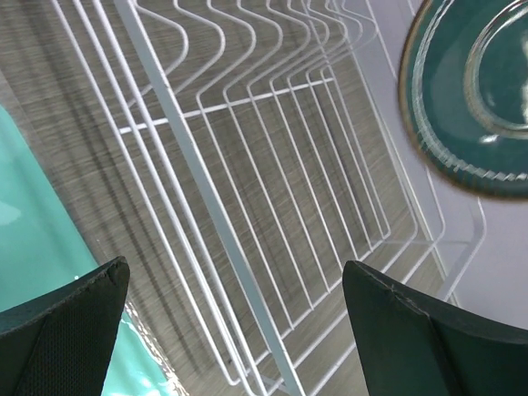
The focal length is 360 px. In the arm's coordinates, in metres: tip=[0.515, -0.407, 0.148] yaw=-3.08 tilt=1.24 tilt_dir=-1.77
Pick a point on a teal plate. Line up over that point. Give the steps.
Teal plate: pixel (469, 63)
Going straight down, the gripper lands at: (129, 287)
Offset right in the picture: about 0.094 m
Offset up in the picture: about 0.102 m
Picture right, in the arm's axes = (cos(yaw), sin(yaw)) = (cos(-3.08), sin(-3.08)) = (-0.998, -0.062)
Picture up, in the arm's axes = (-sin(yaw), cos(yaw)) = (0.062, -0.998)
Move = offset right * picture right + offset up * picture up = 0.094 * (-0.998, -0.062) + 0.102 * (0.062, -0.998) = (-0.087, -0.108) m
Target = tip + move = (0.515, -0.407) + (-0.087, -0.108) = (0.428, -0.515) m
Length of the move = sqrt((-0.087)^2 + (-0.108)^2) = 0.139 m
Lined up to begin with (within 0.02 m)? 0.139 >= 0.02, so no
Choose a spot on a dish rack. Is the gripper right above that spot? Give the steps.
Dish rack: pixel (248, 125)
Going straight down, the gripper lands at: (129, 287)
Offset right in the picture: about 0.100 m
Offset up in the picture: about 0.157 m
Picture right, in the arm's axes = (cos(yaw), sin(yaw)) = (cos(-3.08), sin(-3.08)) = (-0.998, -0.062)
Picture up, in the arm's axes = (-sin(yaw), cos(yaw)) = (0.062, -0.998)
Move = offset right * picture right + offset up * picture up = 0.100 * (-0.998, -0.062) + 0.157 * (0.062, -0.998) = (-0.090, -0.163) m
Target = tip + move = (0.515, -0.407) + (-0.090, -0.163) = (0.425, -0.570) m
Length of the move = sqrt((-0.090)^2 + (-0.163)^2) = 0.186 m
Lined up (within 0.02 m)? 0.186 >= 0.02, so no
